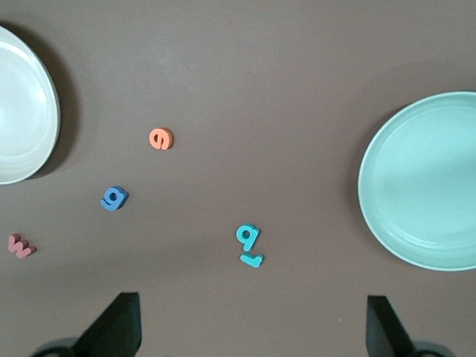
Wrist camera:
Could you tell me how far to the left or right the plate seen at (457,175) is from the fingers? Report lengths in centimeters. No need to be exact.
right 21
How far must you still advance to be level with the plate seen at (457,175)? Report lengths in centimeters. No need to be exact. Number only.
26
